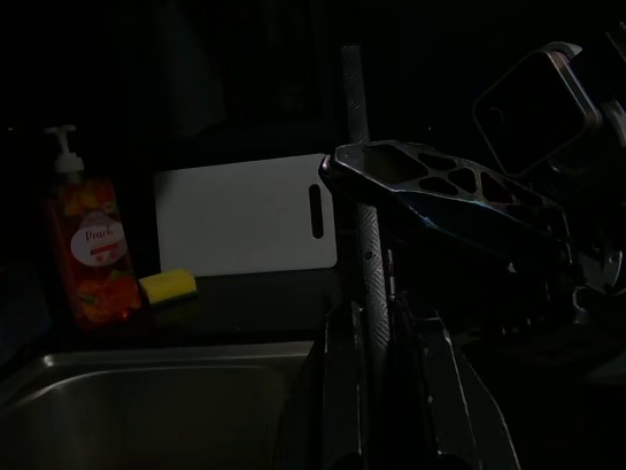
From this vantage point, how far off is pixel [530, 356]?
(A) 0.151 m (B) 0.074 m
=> (A)
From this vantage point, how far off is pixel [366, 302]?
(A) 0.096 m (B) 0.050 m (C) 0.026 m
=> (A)
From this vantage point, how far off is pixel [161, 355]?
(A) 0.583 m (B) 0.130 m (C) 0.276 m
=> (A)
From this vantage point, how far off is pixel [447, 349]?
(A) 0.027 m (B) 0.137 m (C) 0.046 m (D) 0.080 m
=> (D)
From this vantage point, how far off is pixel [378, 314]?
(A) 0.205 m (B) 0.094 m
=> (B)
